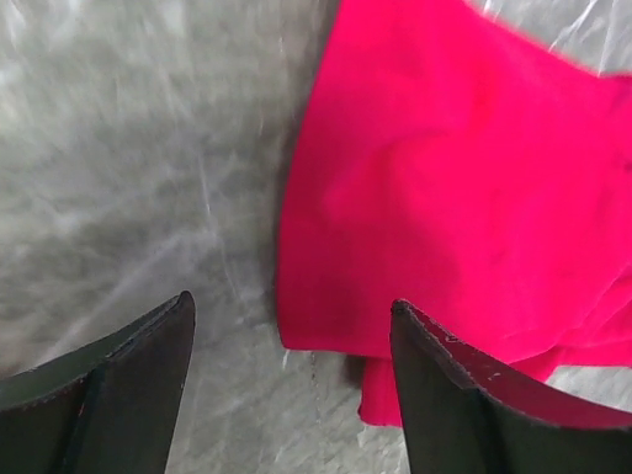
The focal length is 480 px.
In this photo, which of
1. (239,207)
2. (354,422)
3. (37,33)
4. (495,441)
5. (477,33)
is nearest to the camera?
(495,441)

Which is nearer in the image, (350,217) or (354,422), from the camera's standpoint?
(350,217)

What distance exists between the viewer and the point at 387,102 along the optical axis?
0.599 ft

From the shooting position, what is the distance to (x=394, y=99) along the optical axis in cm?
18.3

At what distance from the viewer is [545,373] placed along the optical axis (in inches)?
9.99

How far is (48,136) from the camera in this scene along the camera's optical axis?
5.64 inches

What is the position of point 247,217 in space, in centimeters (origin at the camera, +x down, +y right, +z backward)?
(-0.7, -2.6, -17.9)

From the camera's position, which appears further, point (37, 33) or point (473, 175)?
point (473, 175)

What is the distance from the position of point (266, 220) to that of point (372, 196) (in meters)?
0.04

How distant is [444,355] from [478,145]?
0.13m

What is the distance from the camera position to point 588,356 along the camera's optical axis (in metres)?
0.28

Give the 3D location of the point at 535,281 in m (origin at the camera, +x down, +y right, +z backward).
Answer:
(0.020, 0.098, -0.216)

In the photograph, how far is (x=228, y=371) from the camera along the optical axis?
18.4 centimetres

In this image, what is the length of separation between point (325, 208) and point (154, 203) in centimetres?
6.2

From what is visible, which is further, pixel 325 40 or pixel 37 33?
pixel 325 40

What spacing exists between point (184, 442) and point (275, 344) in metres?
0.05

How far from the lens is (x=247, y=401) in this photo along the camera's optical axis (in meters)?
0.19

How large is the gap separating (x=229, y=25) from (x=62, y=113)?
0.06m

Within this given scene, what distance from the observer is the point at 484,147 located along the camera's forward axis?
202 millimetres

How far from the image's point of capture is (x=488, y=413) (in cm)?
6.9

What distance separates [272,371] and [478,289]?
0.09 metres

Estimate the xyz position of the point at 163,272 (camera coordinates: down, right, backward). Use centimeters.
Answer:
(1.2, -5.3, -16.6)

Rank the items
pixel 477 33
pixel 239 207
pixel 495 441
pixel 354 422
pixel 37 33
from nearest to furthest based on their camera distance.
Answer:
pixel 495 441 → pixel 37 33 → pixel 239 207 → pixel 477 33 → pixel 354 422
